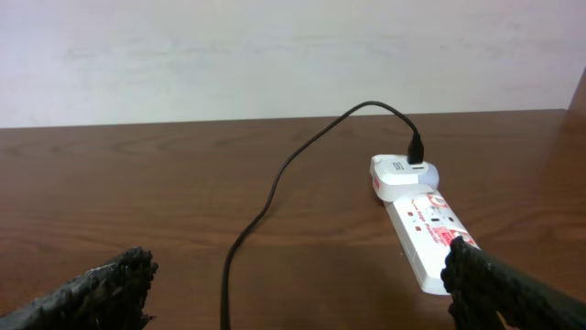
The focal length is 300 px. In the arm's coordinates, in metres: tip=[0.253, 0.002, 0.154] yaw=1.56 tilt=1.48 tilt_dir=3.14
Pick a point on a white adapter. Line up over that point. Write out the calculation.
White adapter: pixel (403, 174)
Where the gripper would land: below the image
Offset right in the image ≈ 0.118 m
Offset up in the image ≈ 0.214 m
Image right, in the arm's axes = (cos(yaw), sin(yaw)) = (cos(1.56), sin(1.56)) = (0.011, 1.000)
Image up, in the arm's axes = (-sin(yaw), cos(yaw)) = (-1.000, 0.011)
Move = offset right × image right + offset up × image up = 0.118 × (0.011, 1.000) + 0.214 × (-1.000, 0.011) = (-0.213, 0.120) m
Target = tip + move = (0.253, 0.002) + (-0.213, 0.120) = (0.040, 0.122) m
Length of the move = √((-0.213)² + 0.120²) = 0.244 m
Already lined up (within 0.02 m)? 0.244 ≥ 0.02, so no
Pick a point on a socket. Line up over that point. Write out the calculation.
Socket: pixel (421, 233)
Where the gripper would land: below the image
Offset right in the image ≈ 0.122 m
Offset up in the image ≈ 0.157 m
Image right, in the arm's axes = (cos(yaw), sin(yaw)) = (cos(1.56), sin(1.56)) = (0.011, 1.000)
Image up, in the arm's axes = (-sin(yaw), cos(yaw)) = (-1.000, 0.011)
Move = offset right × image right + offset up × image up = 0.122 × (0.011, 1.000) + 0.157 × (-1.000, 0.011) = (-0.156, 0.124) m
Target = tip + move = (0.253, 0.002) + (-0.156, 0.124) = (0.097, 0.126) m
Length of the move = √((-0.156)² + 0.124²) = 0.199 m
Already lined up (within 0.02 m)? 0.199 ≥ 0.02, so no
